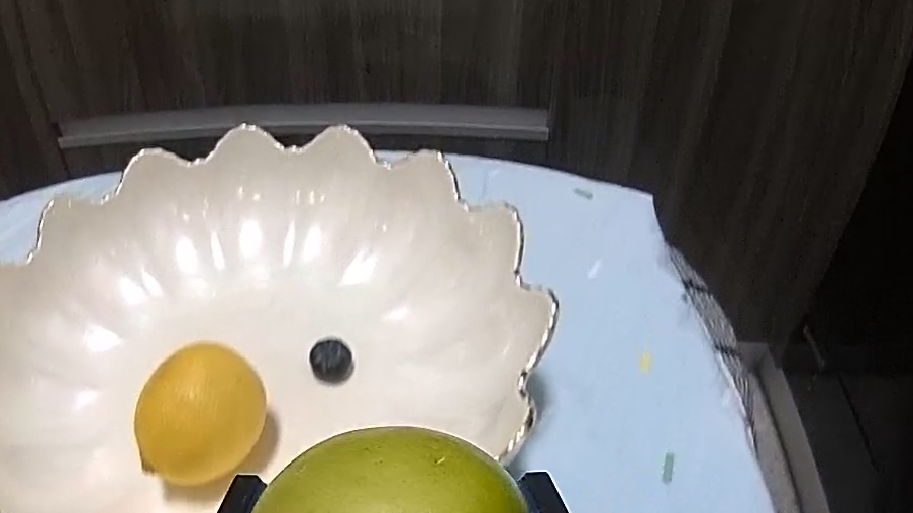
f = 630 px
**Question:** Would the lemon survive a crop that discards the left half of the image?
**Answer:** no

**Question:** If the lemon were pushed directly toward the centre of the photo, which way would it move in the image, right or left?
**Answer:** right

